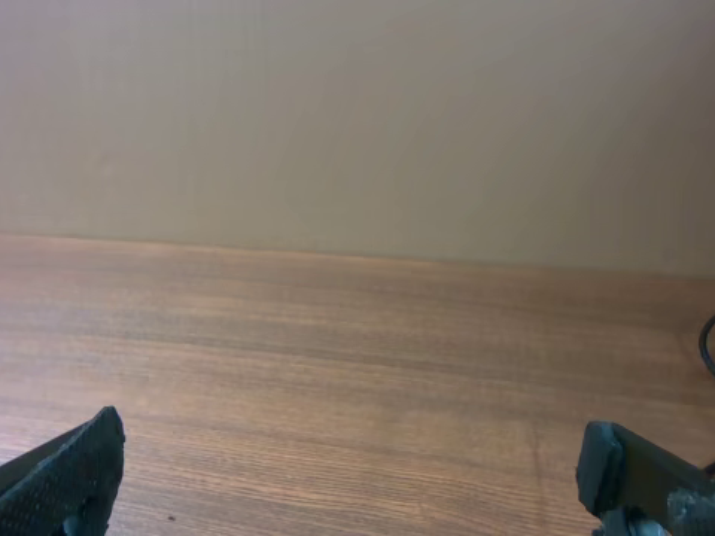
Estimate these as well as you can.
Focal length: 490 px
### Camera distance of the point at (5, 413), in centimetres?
Approx. 37.1 cm

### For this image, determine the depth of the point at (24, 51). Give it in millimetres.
Approx. 604 mm

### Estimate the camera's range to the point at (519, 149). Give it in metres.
Approx. 0.565 m

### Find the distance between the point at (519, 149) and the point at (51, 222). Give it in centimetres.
Approx. 65.6 cm

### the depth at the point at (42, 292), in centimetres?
Approx. 54.8 cm

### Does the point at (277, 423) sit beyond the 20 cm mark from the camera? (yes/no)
Yes

